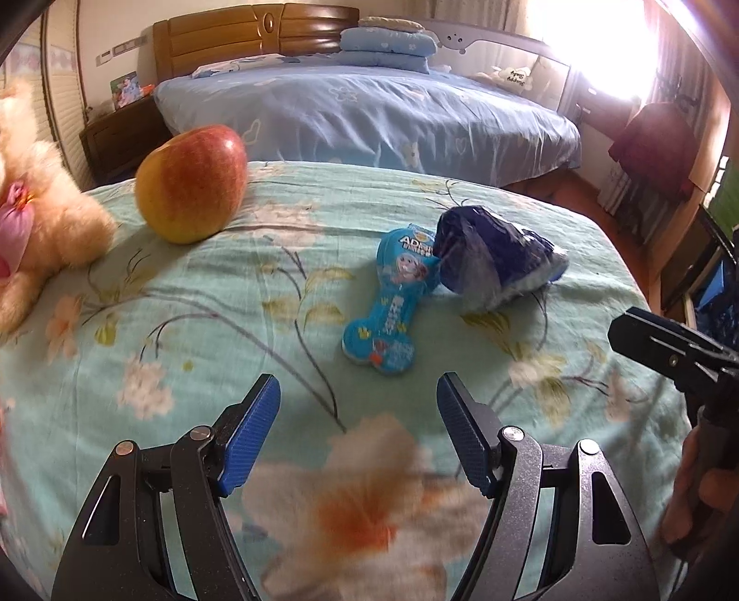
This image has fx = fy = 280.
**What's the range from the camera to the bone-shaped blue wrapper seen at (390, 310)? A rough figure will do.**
Seen from the camera, the bone-shaped blue wrapper seen at (390, 310) lies at a depth of 15 centimetres.

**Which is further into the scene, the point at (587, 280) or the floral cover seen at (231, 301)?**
For the point at (587, 280) versus the floral cover seen at (231, 301), the deeper object is the point at (587, 280).

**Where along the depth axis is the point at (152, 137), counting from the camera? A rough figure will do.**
The distance between the lens and the point at (152, 137) is 122 centimetres.

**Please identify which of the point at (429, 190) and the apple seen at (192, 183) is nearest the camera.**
Of the apple seen at (192, 183) and the point at (429, 190), the one nearer the lens is the apple seen at (192, 183).

